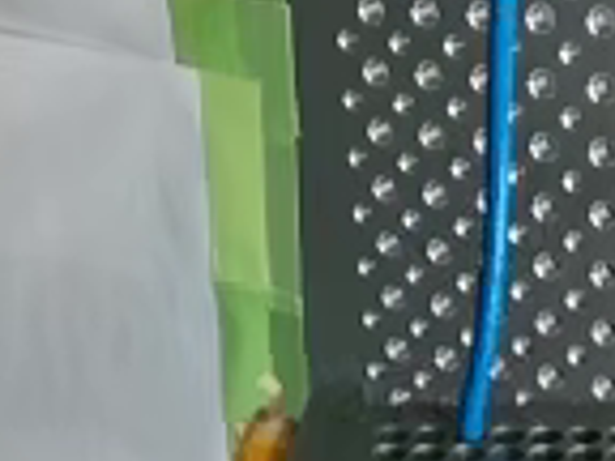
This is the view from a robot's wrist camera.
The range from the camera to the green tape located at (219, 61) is 18.1in.
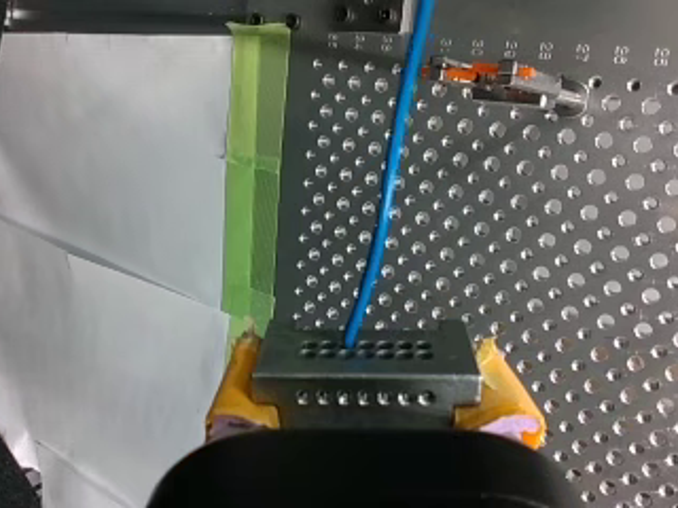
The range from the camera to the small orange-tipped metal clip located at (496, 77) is 8.6in.
